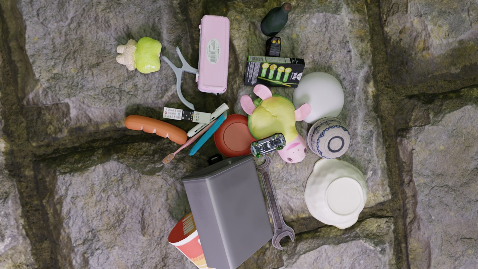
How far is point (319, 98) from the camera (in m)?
0.919
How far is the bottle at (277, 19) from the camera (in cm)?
84.7
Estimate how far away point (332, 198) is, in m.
0.927
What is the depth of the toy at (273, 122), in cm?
90.7
